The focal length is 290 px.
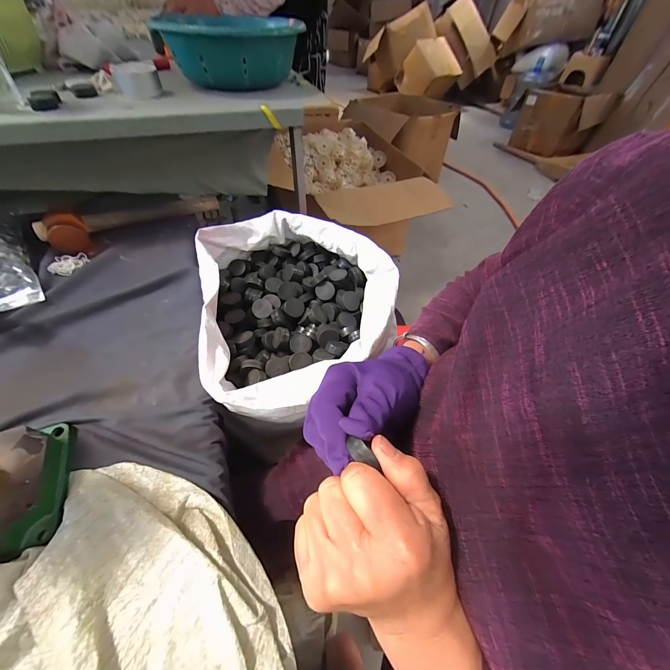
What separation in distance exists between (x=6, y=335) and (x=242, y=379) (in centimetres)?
30.7

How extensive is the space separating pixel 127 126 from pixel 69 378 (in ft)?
1.205

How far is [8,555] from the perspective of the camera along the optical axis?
24.1 centimetres

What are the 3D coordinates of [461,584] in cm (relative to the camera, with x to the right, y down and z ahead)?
(7.9, 15.5, 18.0)

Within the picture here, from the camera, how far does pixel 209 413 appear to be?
1.108 ft

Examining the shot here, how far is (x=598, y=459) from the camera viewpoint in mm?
143

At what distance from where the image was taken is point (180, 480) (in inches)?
11.20

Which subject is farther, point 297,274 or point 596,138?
point 596,138

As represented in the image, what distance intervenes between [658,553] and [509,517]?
7.3 centimetres

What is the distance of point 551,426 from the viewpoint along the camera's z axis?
16.5 centimetres

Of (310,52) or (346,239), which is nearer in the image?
(346,239)

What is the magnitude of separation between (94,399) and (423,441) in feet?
1.197

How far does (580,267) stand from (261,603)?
0.345m

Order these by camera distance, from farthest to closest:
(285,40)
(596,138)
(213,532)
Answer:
(596,138)
(285,40)
(213,532)

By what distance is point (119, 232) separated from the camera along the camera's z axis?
21.03 inches

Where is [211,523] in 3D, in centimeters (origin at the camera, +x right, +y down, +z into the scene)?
(-11.4, 17.5, 26.8)

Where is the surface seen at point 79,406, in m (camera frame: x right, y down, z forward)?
(-0.292, 0.082, 0.330)

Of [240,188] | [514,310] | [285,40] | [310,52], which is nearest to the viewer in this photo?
[514,310]

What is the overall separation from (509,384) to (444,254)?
4.200ft

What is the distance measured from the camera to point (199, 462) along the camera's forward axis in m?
0.301

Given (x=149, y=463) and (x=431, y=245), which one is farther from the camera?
(x=431, y=245)

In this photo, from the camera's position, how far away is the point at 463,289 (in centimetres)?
36.0

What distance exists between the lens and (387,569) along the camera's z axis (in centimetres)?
13.9
